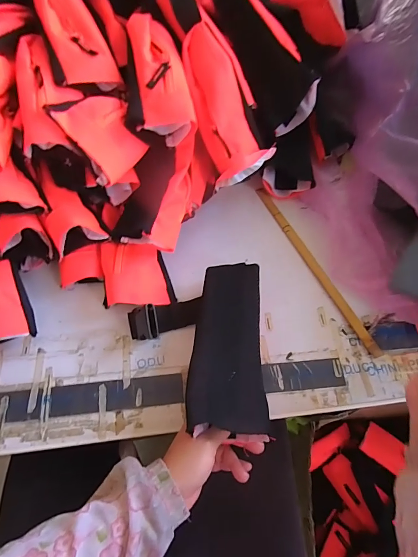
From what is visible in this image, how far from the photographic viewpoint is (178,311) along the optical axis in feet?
1.589

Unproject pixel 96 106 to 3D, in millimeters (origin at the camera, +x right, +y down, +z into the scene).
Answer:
(-144, -220, 432)

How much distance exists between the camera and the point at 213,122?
1.532 feet

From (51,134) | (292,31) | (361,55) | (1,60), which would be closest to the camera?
(51,134)

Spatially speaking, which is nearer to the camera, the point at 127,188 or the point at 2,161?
the point at 2,161

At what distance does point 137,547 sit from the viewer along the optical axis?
307 millimetres

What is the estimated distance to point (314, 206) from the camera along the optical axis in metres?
0.573

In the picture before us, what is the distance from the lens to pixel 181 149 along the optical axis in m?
0.489

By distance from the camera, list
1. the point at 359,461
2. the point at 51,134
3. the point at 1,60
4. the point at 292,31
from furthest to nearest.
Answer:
the point at 359,461, the point at 292,31, the point at 1,60, the point at 51,134

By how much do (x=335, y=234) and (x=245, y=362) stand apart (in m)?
0.264

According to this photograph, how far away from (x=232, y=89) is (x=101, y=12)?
26.0 centimetres

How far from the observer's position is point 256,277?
46.5 centimetres

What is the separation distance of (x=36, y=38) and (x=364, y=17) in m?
0.539

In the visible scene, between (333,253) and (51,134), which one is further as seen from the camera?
(333,253)

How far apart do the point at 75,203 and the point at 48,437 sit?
0.305m

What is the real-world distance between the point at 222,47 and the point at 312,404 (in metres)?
0.504

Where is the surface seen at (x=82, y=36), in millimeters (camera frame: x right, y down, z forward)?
(-173, -331, 464)

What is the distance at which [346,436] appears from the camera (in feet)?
3.111

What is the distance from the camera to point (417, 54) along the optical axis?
0.444 m

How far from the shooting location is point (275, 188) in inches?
23.17

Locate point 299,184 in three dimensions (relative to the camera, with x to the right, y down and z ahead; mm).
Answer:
(156, -163, 573)

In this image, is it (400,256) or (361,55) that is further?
(361,55)

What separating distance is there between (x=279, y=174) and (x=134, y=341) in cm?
37.6
